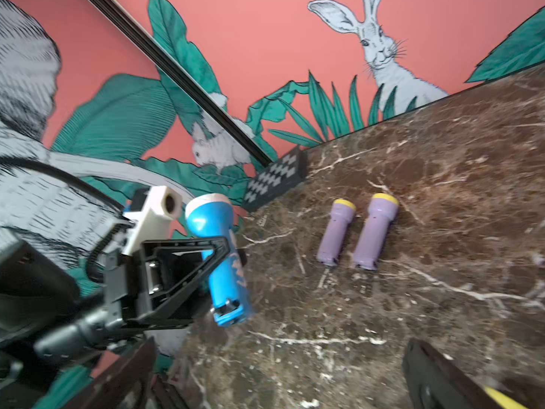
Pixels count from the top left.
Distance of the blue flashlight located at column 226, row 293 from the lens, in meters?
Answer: Around 0.207 m.
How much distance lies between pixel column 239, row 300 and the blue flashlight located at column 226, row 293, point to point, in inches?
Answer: The distance is about 0.5 in.
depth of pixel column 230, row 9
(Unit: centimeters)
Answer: 59.5 cm from the camera.
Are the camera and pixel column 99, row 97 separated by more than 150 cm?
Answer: No
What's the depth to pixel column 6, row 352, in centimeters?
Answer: About 22.4 cm.
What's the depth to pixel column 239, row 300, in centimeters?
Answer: About 20.5 cm.
